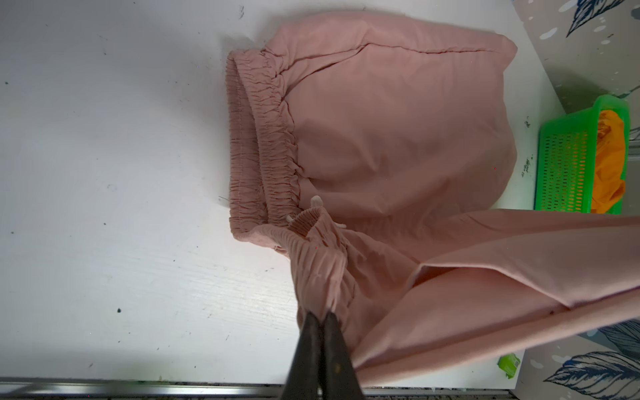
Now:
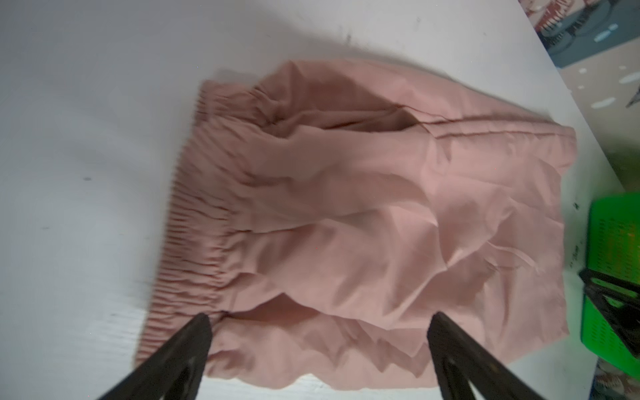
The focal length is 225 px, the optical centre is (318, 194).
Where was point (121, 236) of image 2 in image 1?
[180, 26]
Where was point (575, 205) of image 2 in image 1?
[526, 123]
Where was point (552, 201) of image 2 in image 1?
[503, 102]
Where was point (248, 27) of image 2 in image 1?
out of view
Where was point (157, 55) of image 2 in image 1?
out of view
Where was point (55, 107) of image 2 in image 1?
out of view
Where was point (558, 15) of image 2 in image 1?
out of view
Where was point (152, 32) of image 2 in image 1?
out of view
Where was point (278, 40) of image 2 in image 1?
out of view
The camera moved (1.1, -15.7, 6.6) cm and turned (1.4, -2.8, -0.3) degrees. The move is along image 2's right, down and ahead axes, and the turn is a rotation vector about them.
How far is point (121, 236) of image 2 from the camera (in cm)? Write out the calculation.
Same point in image 1: (180, 26)
Lens distortion: small, but non-square pixels can throw off triangulation
Estimated depth ≈ 13.9 cm
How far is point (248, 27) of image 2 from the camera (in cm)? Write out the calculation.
Same point in image 1: out of view, so can't triangulate
Estimated depth ≈ 16.1 cm
